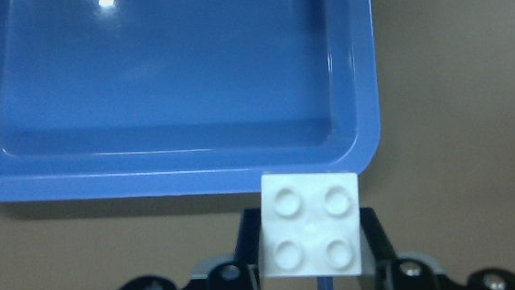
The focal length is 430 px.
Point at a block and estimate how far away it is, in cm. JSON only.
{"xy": [309, 209], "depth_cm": 14.0}
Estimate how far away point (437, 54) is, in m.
0.29
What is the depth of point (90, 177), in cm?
24.6
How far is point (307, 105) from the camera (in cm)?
28.3
